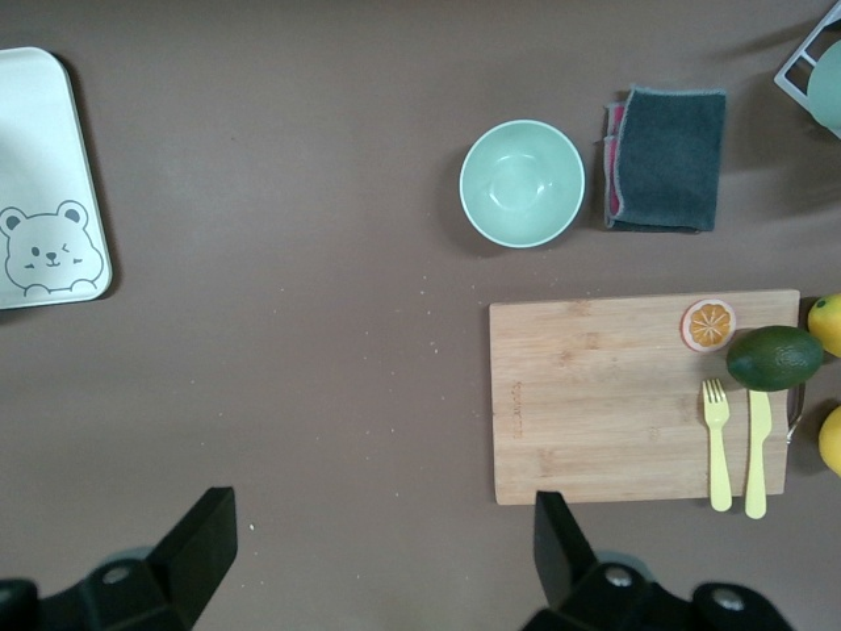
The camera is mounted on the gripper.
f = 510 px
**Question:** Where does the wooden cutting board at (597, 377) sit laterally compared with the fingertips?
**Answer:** 206 mm to the right.

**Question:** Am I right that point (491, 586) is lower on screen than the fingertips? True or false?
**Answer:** True.

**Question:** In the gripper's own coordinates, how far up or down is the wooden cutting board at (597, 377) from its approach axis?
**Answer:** 53 mm down.

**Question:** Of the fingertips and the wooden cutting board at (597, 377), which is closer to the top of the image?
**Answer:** The wooden cutting board at (597, 377).

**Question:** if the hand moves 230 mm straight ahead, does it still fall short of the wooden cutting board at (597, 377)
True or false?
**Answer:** True.

